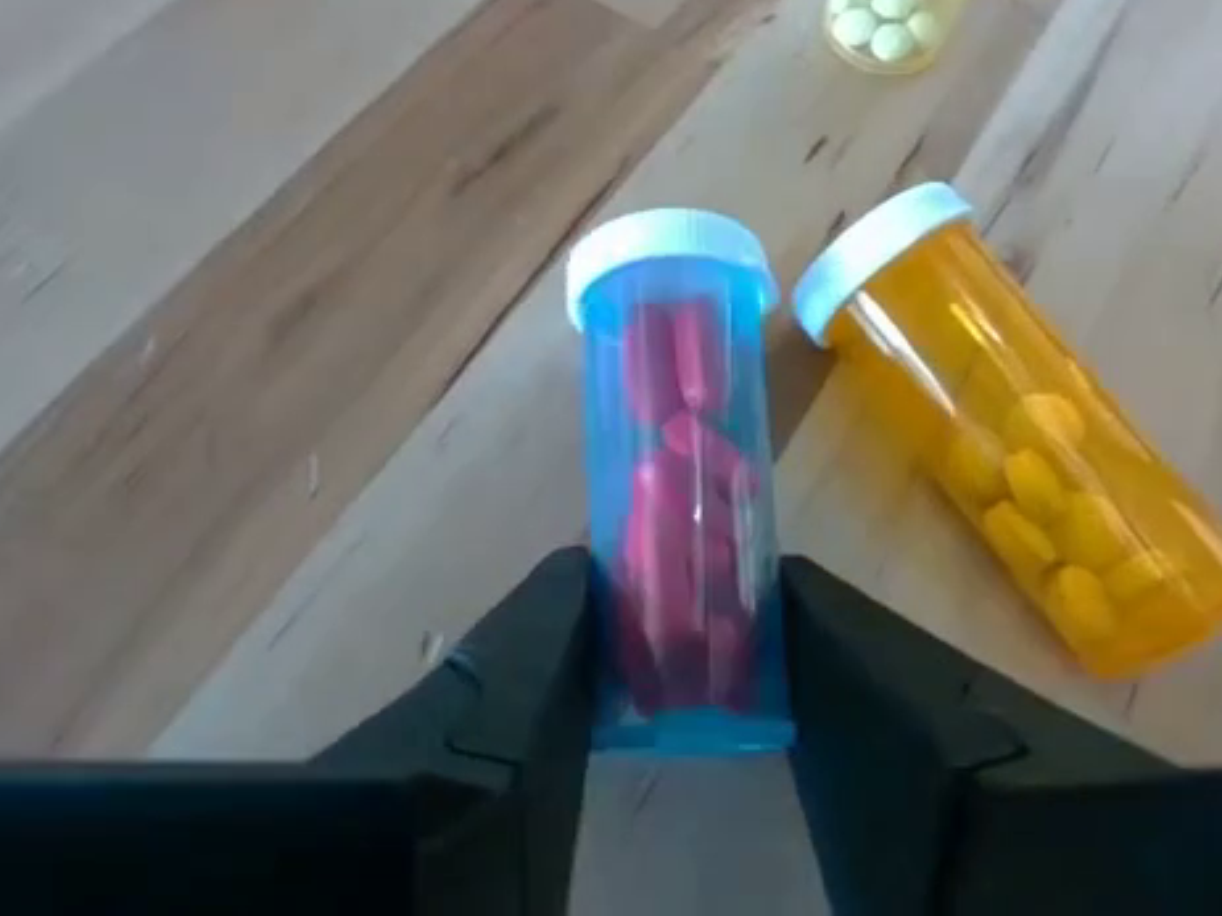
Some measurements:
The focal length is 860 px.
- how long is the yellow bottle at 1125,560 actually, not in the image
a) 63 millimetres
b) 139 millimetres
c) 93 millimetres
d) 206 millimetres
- a
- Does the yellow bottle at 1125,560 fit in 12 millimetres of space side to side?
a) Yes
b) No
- b
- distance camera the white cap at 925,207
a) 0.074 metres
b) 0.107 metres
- b
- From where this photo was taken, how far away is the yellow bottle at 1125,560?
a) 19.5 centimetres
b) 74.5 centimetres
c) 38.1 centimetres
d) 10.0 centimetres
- d
